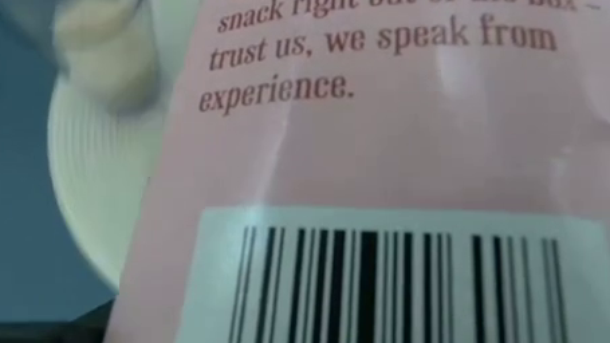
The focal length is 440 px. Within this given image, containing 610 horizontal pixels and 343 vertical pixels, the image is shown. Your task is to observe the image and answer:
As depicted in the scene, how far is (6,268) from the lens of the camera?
325 millimetres

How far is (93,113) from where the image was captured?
35.5 cm

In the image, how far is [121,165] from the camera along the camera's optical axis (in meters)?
0.35

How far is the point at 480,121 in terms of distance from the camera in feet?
0.20

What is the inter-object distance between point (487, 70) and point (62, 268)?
351 millimetres

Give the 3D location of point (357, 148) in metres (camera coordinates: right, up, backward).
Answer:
(0.007, 0.003, -0.062)

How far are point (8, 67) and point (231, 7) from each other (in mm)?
360

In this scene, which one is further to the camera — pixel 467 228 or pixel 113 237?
pixel 113 237

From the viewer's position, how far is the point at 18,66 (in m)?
0.35

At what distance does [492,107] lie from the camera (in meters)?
0.06

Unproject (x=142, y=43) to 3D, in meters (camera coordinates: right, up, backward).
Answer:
(-0.106, 0.084, -0.285)

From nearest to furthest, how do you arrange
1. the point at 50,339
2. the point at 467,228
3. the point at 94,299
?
the point at 50,339, the point at 467,228, the point at 94,299

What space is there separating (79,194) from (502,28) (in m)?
0.34

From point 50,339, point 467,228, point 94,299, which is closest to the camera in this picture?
point 50,339

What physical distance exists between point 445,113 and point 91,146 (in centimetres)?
34.7

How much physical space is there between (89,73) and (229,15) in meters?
0.24

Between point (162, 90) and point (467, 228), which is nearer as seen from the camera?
point (467, 228)

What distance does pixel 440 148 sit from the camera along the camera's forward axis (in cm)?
6.0

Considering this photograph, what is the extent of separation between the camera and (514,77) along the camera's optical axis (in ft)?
0.20

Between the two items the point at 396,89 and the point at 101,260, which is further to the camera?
the point at 101,260

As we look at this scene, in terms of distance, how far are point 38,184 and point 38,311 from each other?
3.75 inches

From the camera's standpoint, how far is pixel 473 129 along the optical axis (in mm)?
61

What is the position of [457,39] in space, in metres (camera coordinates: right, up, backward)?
(0.023, 0.020, -0.065)
